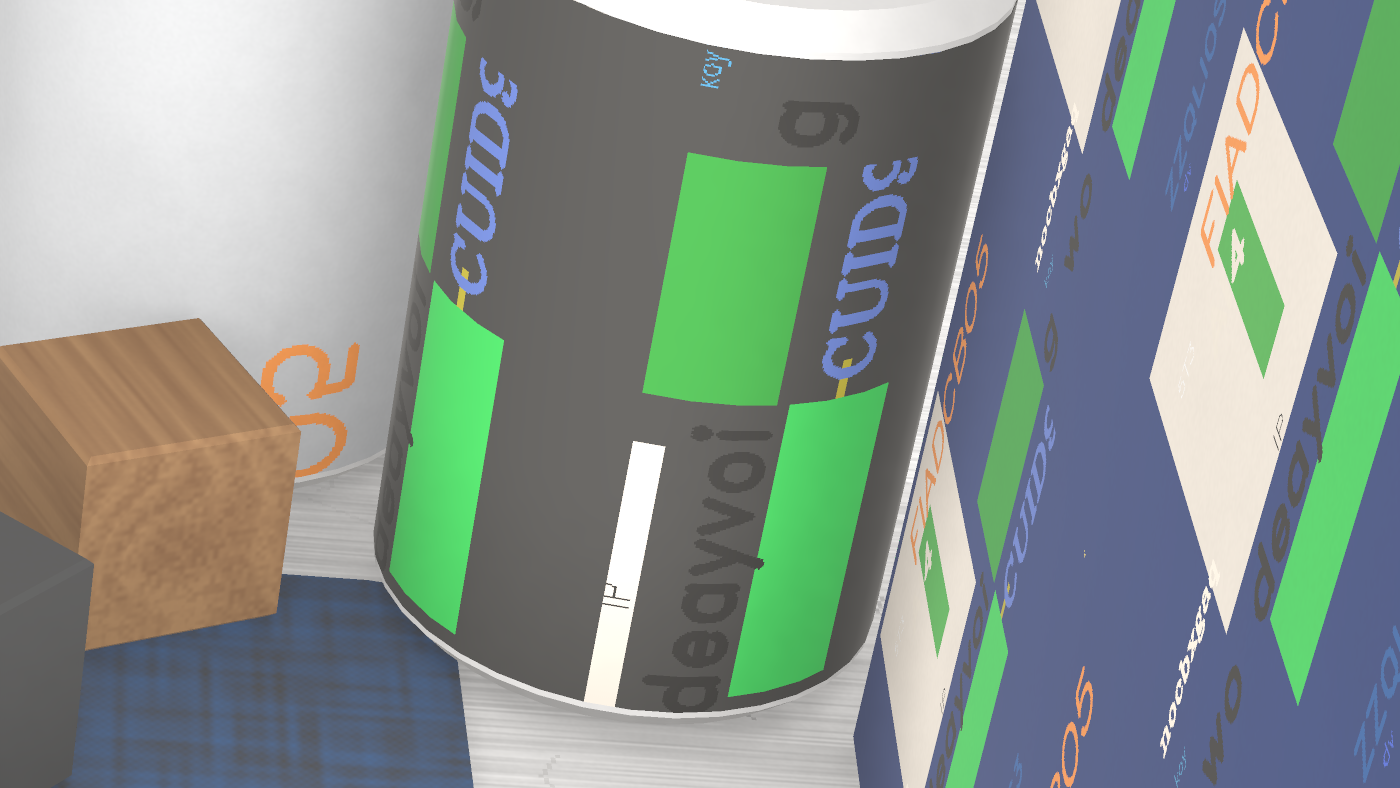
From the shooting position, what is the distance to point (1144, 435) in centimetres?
37.1

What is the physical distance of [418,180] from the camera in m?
0.53

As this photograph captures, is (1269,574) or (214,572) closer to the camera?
(1269,574)

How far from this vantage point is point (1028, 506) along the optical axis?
1.380 feet

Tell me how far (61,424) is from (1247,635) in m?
0.21

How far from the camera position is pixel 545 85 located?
0.47m

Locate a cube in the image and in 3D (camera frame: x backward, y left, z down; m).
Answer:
[150, 474], at (-0.489, 0.074, 0.011)

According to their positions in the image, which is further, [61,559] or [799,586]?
[799,586]

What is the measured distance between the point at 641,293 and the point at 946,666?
0.205 ft

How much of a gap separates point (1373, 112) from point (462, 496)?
0.701ft

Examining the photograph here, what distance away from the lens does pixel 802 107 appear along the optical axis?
0.46 metres

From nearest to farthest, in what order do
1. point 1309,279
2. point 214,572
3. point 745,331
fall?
point 1309,279 → point 745,331 → point 214,572

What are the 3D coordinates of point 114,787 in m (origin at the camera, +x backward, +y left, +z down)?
(-0.475, 0.076, 0.051)

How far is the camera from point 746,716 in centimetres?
51.7

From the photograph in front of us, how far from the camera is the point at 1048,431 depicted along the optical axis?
415 mm

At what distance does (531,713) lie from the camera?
1.668 feet

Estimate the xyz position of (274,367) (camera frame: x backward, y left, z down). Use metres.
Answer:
(-0.529, 0.062, -0.004)

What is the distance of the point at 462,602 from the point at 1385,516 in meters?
0.23
